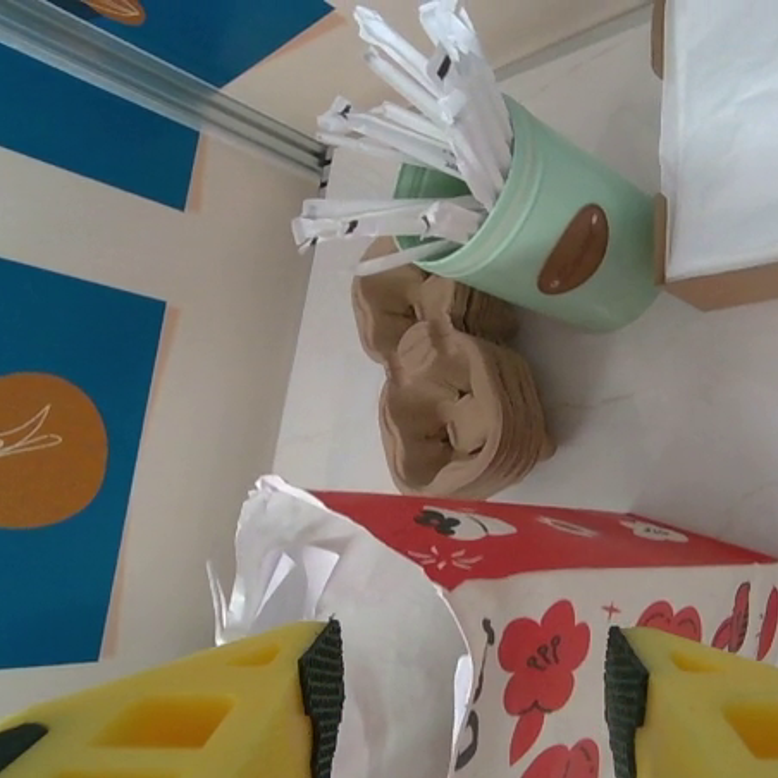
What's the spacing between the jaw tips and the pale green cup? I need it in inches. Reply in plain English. I'd put it at 12.6 inches.
